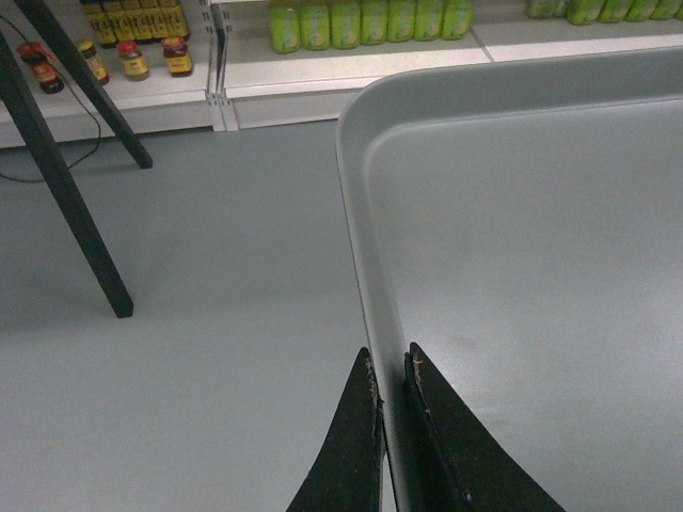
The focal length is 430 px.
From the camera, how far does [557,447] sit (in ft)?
0.307

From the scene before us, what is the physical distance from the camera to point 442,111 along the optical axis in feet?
0.472

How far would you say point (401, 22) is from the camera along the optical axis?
4.655 ft

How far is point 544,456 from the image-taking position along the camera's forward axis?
0.304 feet

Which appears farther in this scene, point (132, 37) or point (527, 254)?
point (132, 37)

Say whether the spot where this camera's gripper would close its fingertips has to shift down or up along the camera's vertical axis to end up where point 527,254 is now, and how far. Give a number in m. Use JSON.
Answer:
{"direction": "up", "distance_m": 0.026}

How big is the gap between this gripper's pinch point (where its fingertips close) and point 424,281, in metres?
0.028

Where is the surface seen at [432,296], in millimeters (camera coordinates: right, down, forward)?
(22, 8, 115)

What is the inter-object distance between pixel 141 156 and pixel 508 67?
1378 millimetres

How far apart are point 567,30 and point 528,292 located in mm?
1809

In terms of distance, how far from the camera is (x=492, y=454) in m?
0.066

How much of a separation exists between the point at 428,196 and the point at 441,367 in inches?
2.14

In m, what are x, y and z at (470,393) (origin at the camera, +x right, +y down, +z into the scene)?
(0.028, 0.030, 0.100)

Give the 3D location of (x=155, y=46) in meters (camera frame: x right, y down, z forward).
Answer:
(-0.667, -0.761, 1.485)

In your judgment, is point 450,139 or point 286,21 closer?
point 450,139

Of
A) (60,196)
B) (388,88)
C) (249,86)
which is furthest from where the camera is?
(249,86)

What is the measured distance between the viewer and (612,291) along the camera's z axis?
0.378 feet

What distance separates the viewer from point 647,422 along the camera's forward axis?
97mm

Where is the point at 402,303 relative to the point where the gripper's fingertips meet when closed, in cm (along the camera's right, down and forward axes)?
(0.6, -1.3, 1.4)

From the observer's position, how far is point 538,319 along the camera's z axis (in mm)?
110

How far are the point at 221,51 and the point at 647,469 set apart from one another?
1.723 m

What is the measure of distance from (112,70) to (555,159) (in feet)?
5.268

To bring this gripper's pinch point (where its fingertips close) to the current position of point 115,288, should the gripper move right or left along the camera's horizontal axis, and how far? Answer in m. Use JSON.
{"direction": "left", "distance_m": 0.541}

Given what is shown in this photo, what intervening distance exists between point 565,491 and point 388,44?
5.278 ft

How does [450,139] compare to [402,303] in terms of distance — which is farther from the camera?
[450,139]

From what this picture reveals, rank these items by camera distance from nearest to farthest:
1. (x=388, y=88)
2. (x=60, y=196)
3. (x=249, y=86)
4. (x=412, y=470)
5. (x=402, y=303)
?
(x=412, y=470), (x=402, y=303), (x=388, y=88), (x=60, y=196), (x=249, y=86)

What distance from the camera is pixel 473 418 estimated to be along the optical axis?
7.3 centimetres
